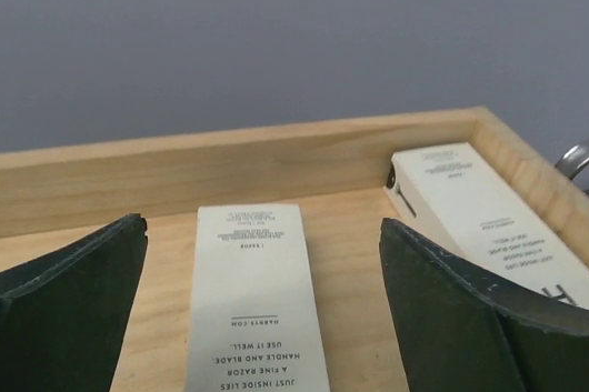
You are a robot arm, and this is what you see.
lateral correction for the white box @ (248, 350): 0.6 cm to the left
the white box range from camera: 17.5 cm
